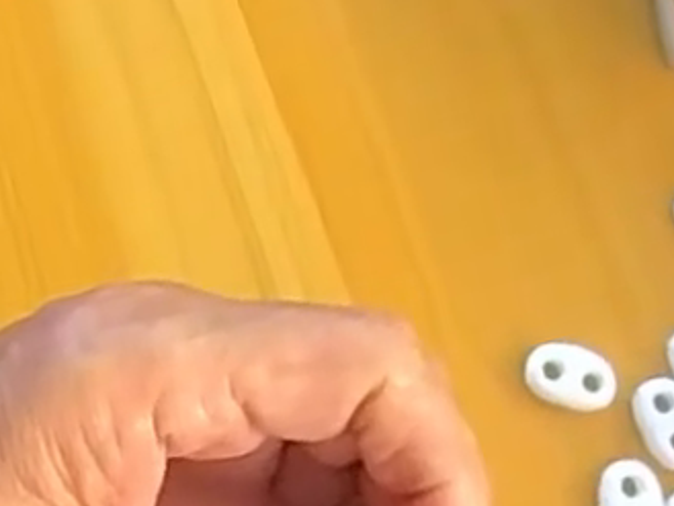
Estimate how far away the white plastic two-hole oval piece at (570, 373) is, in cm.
32.5
